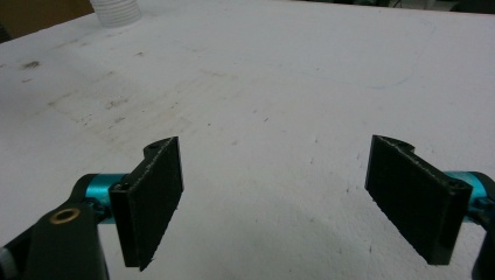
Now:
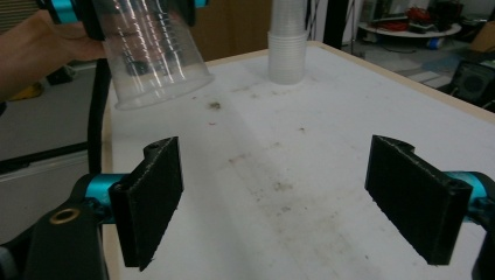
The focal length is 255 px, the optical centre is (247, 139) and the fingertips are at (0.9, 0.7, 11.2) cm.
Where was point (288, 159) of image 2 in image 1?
[124, 80]
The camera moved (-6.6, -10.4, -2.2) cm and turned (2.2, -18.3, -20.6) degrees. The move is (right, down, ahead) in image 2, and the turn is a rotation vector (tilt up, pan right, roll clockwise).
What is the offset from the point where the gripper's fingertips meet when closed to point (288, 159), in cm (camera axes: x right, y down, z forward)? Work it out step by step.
Match in image 1: (124, 80)
Lens distortion: small
Corrected for the turn = (124, 80) rotated by (-2.2, 18.3, 20.6) degrees = (236, 72)
Parallax in y = 72 − 159 = -87 px
Pixels from centre = 72 − 139 = -67 px
Depth = (focal length × move down − pixels from centre × move ahead) / parallax = (255 × (-10.4) − (-67) × (-2.2)) / (-87) = (-2652 − 147.4) / (-87) = -2799.4 / (-87) = 32.2 cm
Right of the camera = (x − centre x) × depth / focal length = (288 − 247) × 32.2 / 255 = 5.2 cm
Down from the camera = (y − centre y) × depth / focal length = (159 − 139) × 32.2 / 255 = 2.5 cm
From the fingertips = (right, down, depth) − fingertips = (5.2, 2.5, 32.2) − (0.9, 0.7, 11.2) = (4.3, 1.8, 21.0) cm
Between the fingers? no
